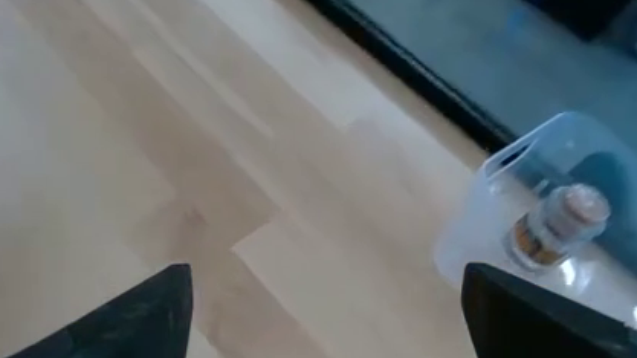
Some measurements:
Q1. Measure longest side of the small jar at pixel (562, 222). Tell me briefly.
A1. Measured end to end, the small jar at pixel (562, 222) is approximately 2.8 inches.

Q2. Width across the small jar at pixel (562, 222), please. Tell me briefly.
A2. The small jar at pixel (562, 222) is roughly 1.6 inches across.

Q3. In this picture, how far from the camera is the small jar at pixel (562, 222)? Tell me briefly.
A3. In camera coordinates, the small jar at pixel (562, 222) has a depth of 12.7 inches.

